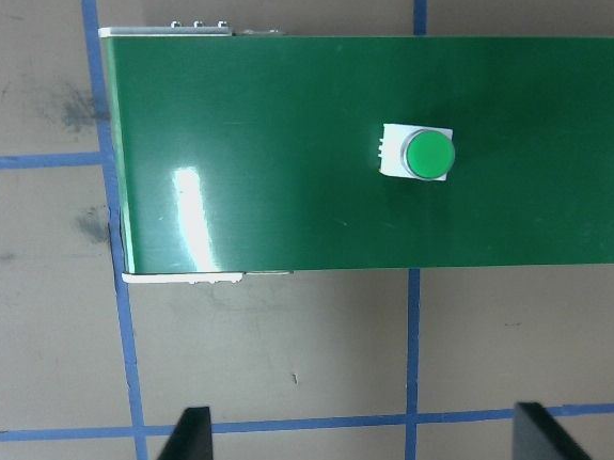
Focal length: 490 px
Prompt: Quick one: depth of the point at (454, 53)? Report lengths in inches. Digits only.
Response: 12.3

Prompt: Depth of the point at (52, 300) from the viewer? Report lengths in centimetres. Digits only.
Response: 41.3

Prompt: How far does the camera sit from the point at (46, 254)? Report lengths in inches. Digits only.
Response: 15.9

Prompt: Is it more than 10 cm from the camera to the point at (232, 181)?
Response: Yes

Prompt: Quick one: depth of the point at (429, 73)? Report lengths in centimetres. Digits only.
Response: 31.5

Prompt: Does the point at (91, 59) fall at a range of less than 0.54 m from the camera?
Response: Yes

